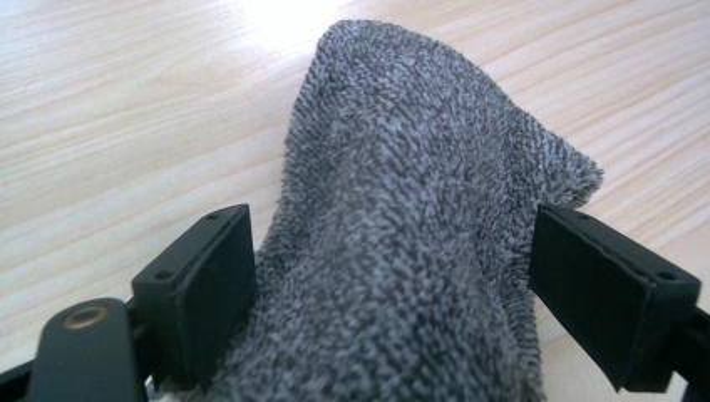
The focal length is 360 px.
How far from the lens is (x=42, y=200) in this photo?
0.12 meters

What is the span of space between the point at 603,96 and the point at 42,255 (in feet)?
0.76

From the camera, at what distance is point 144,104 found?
0.14 m

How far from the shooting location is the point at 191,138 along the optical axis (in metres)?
0.14

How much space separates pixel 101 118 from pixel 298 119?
0.09 metres

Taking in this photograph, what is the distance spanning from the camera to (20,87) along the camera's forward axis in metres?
0.14

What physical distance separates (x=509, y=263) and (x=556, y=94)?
10.5 centimetres

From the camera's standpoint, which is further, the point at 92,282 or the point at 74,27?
the point at 74,27

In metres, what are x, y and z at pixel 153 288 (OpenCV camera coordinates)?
(-0.035, 0.015, 0.062)

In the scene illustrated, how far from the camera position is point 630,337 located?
65 millimetres

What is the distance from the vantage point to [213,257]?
0.240 feet

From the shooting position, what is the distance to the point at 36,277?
113 mm

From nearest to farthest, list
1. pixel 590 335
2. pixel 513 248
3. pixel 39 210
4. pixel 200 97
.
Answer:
pixel 590 335 → pixel 513 248 → pixel 39 210 → pixel 200 97

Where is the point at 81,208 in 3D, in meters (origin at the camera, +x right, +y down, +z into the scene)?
(-0.094, 0.002, 0.123)

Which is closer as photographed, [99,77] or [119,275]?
[119,275]

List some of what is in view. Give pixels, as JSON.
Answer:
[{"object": "grey cloth", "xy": [419, 208]}]

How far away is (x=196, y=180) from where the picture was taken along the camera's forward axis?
0.431 feet

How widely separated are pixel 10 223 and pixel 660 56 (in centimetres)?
28.8
